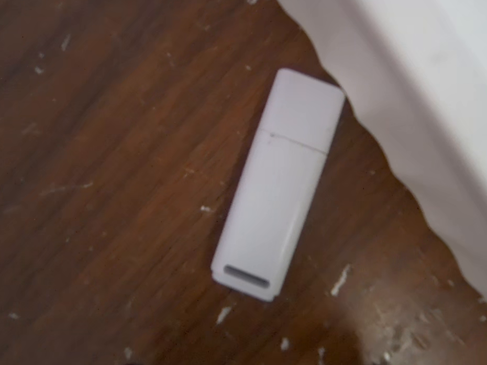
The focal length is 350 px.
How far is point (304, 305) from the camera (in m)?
0.099
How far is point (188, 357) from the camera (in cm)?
10.0
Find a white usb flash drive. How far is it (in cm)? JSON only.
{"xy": [285, 163], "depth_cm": 9.6}
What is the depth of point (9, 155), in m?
0.100
